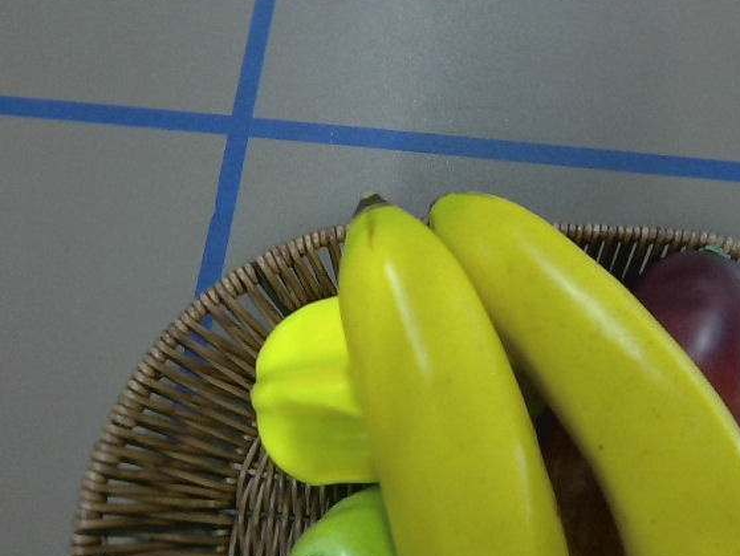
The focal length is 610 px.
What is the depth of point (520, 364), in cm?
15.0
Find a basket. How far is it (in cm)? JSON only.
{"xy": [183, 495], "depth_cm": 23.5}
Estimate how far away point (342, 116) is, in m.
0.293
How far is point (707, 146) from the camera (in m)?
0.289
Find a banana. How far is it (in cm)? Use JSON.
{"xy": [479, 540], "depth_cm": 12.6}
